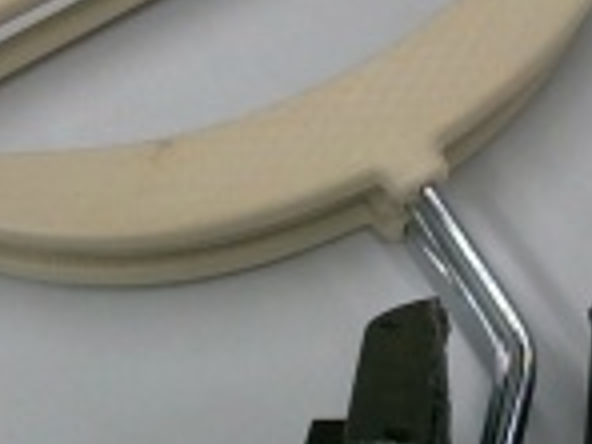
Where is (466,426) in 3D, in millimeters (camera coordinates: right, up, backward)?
(23, -27, -113)

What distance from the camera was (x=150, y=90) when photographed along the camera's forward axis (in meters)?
0.16

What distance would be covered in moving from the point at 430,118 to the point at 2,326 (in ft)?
0.24

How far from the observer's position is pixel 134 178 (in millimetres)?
136

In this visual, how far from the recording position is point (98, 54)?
16.7 centimetres

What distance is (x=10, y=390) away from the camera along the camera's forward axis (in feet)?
0.44

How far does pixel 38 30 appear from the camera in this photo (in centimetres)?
17.0

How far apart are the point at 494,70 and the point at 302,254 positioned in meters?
0.04

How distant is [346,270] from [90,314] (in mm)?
40

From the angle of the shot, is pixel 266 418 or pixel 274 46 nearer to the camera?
pixel 266 418

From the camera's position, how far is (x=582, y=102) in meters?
0.13

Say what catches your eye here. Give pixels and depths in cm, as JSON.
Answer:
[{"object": "hook", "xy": [502, 442], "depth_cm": 10.9}]

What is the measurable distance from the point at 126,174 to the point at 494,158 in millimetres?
55

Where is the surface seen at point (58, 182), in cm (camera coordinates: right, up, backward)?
(-3.4, 0.5, -13.8)

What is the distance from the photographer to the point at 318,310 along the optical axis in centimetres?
12.8

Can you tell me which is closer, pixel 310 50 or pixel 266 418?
pixel 266 418

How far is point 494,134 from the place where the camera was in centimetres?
13.4
